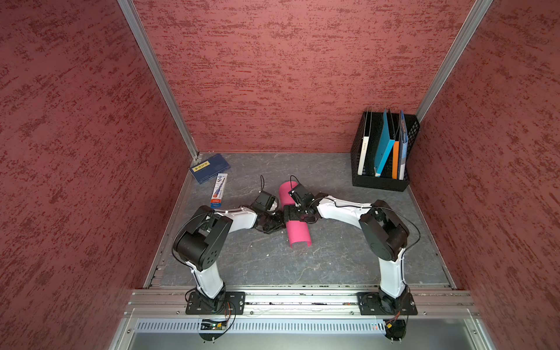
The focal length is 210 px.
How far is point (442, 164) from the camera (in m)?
0.912
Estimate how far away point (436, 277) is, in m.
0.826
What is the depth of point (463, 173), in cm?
80.8
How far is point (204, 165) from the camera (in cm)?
115.5
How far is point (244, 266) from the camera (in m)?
0.839
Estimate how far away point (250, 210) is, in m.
0.695
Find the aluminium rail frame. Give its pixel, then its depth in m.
(451, 305), 0.780 m
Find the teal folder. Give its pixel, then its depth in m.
(384, 147), 0.902 m
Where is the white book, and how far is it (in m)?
(365, 137), 0.880 m
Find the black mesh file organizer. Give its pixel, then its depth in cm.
(413, 124), 102.5 cm
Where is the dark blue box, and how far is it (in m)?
(209, 169), 1.140 m
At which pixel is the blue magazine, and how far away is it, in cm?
(404, 143), 85.7 cm
